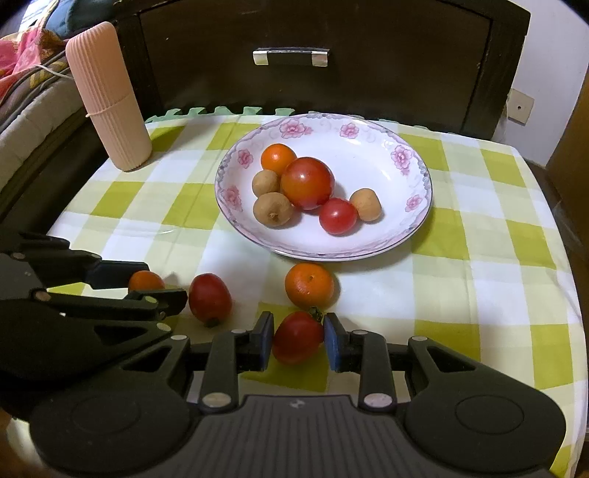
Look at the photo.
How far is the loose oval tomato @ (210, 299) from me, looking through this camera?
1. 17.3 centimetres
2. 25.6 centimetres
1.
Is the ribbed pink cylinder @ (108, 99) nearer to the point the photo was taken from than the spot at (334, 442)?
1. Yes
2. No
2.
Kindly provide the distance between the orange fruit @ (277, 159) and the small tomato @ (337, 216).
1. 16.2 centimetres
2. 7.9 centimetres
2.
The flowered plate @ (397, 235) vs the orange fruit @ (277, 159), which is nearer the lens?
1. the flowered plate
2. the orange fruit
1.
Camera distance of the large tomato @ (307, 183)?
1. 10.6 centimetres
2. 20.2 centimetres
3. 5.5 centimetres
2.
